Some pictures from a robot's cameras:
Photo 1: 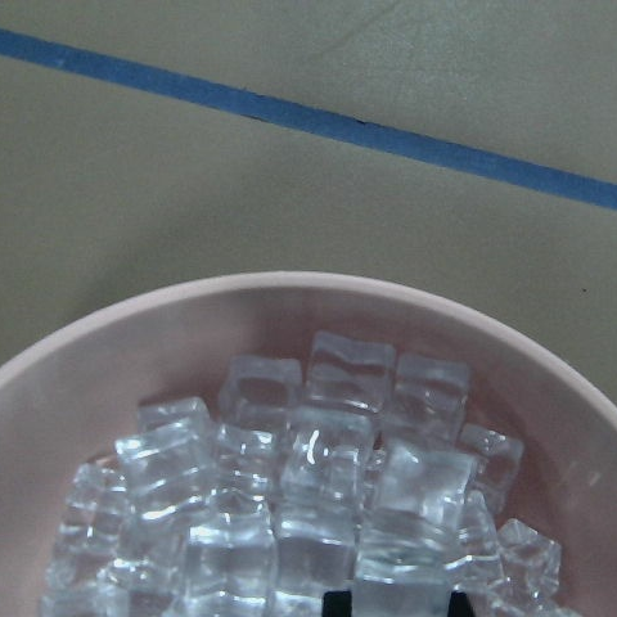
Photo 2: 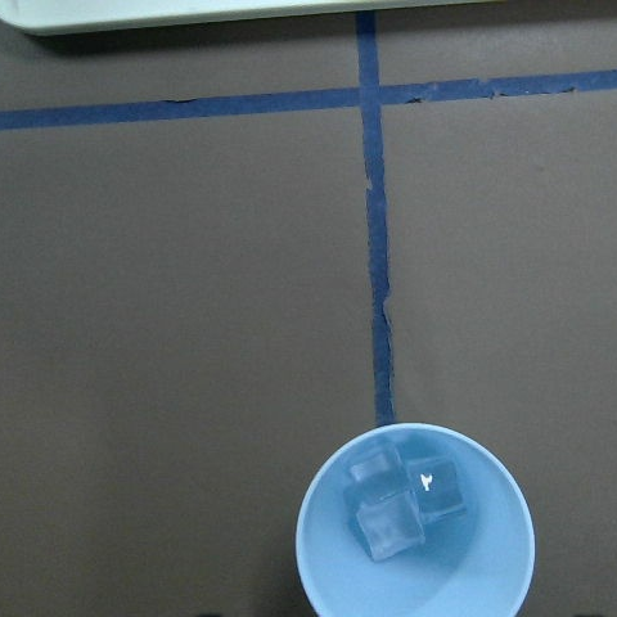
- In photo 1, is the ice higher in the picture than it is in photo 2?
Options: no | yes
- yes
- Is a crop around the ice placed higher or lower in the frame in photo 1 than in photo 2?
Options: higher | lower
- higher
